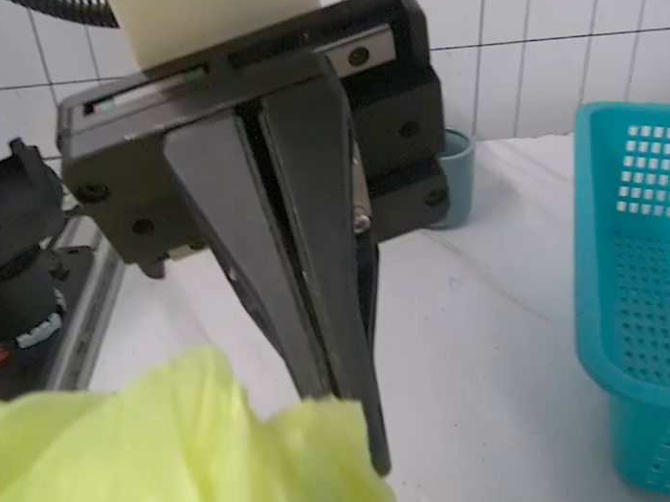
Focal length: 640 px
**Work out whether pixel <422, 75> or pixel <664, 433> is the more distant one.
a. pixel <422, 75>
b. pixel <664, 433>**
b

**How much distance separates the camera from pixel <48, 302>?
a. 30.1 cm
b. 50.5 cm**
b

**Which is farther out, pixel <330, 371> or pixel <280, 49>?
a. pixel <280, 49>
b. pixel <330, 371>**
a

**How far away from the viewer does pixel <245, 201> sit?
a. 34.4 cm
b. 14.4 cm
c. 9.3 cm
d. 22.3 cm**
b

**Camera-to-pixel <176, 23> range?
a. 7.7 cm
b. 15.3 cm
c. 30.6 cm
d. 3.9 cm**
b

**How far apart are pixel <664, 433> and pixel <176, 23> in real space, point to point?
a. 65.1 cm
b. 15.1 cm
c. 31.4 cm**
c

**I need the actual distance from pixel <280, 49> to pixel <48, 302>, not the on-screen one.
a. 25.5 cm
b. 40.6 cm**
b

